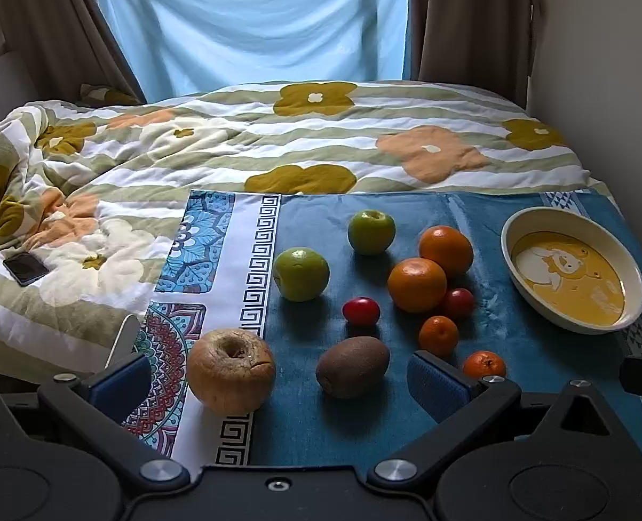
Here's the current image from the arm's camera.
| additional distance point 566,105 beyond the wrinkled brown apple at 230,370 | 89.4 cm |
| lens-to-flowered duvet at 231,146 distance | 105.9 cm |
| Euclidean distance the flowered duvet at 231,146 to the small red tomato at 360,311 | 83.1 cm |
| larger camera distance the kiwi at 353,366 or the small red tomato at 360,311 | the small red tomato |
| dist the dark phone at 25,267 to the wrinkled brown apple at 230,370 | 73.8 cm |
| camera depth of point 377,57 | 156.6 cm |
| point 520,162 distance from lens | 95.9 cm |
